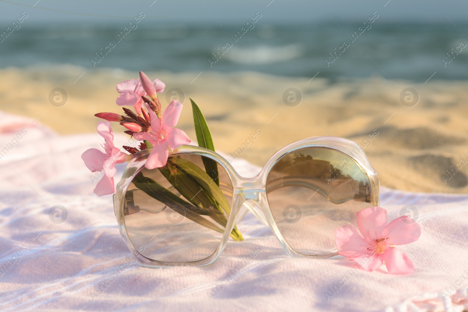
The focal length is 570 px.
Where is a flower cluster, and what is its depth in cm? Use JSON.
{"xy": [137, 128], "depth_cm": 29.0}
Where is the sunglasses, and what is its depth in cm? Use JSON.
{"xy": [224, 198], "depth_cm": 31.9}
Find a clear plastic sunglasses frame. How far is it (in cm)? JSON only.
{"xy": [241, 192], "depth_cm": 31.4}
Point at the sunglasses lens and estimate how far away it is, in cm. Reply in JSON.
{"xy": [178, 209], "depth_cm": 31.5}
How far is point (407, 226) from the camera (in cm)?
29.0
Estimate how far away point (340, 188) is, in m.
0.313
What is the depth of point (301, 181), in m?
0.316
